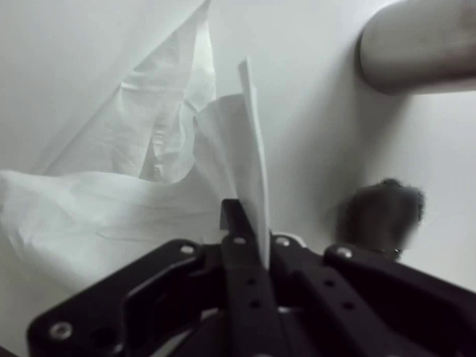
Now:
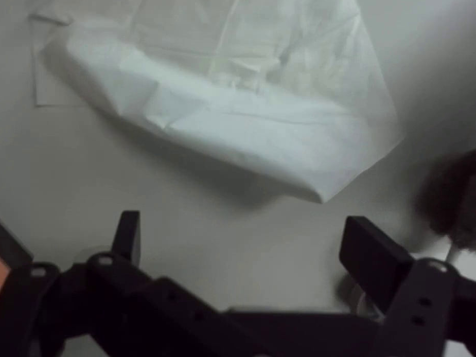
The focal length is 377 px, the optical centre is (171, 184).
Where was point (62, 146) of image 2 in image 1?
[63, 288]
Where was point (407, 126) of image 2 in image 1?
[308, 190]
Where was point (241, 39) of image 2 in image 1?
[171, 173]
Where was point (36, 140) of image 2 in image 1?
[43, 290]
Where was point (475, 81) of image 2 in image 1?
[341, 147]
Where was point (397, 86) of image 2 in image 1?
[290, 167]
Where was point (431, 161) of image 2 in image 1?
[335, 208]
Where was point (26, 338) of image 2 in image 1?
on the gripper
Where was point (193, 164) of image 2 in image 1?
hidden
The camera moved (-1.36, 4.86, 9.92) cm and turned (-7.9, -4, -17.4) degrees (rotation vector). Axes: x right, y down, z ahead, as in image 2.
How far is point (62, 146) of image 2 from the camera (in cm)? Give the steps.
In image 1: (63, 288)
Lens distortion: small
Without the rotation = (63, 288) rotated by (7.9, 4, 17.4) degrees = (75, 202)
Disparity in y = 202 - 146 = 56 px
Pixels from centre = 202 - 184 = 18 px
Depth = (focal length * move down - pixels from centre * move ahead) / disparity = (377 * 4.86 - 18 * 9.92) / 56 = (1832.22 - 178.56) / 56 = 1653.66 / 56 = 29.5 cm
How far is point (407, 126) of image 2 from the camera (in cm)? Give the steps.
In image 1: (308, 190)
Lens distortion: small
Without the rotation = (308, 190) rotated by (7.9, 4, 17.4) degrees = (338, 184)
Disparity in x = 338 - 407 = -69 px
Pixels from centre = 338 - 171 = 167 px
Depth = (focal length * move right - pixels from centre * move ahead) / disparity = (377 * (-1.36) - 167 * 9.92) / (-69) = (-512.72 - 1656.64) / (-69) = -2169.36 / (-69) = 31.4 cm
